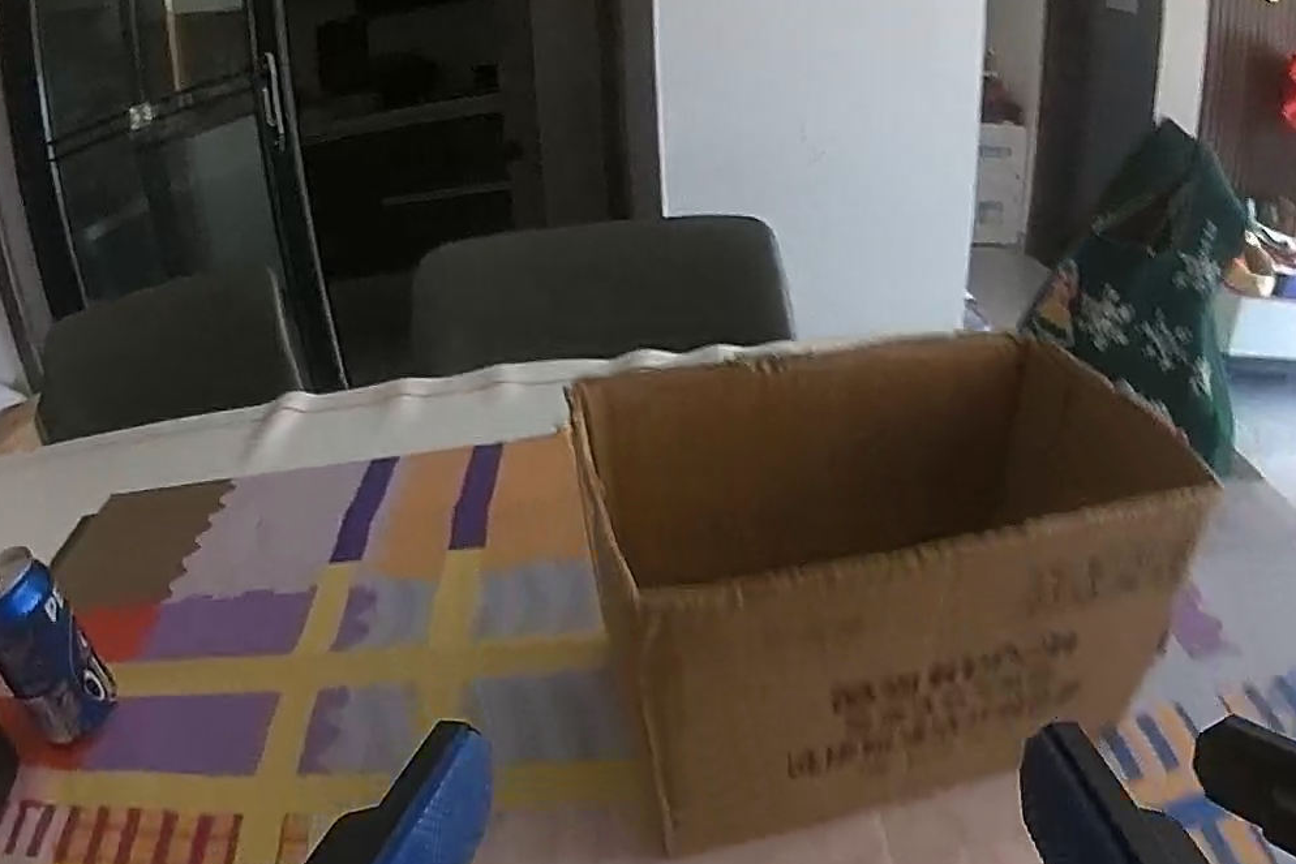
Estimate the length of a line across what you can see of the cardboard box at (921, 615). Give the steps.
Actual size ≈ 19.9 cm
Opposite edges: (872, 347), (953, 783)
Apparent size = √((953 − 872)² + (783 − 347)²) = 443 px
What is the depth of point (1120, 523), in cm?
25.9
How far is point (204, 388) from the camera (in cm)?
73.6
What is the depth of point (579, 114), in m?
1.397
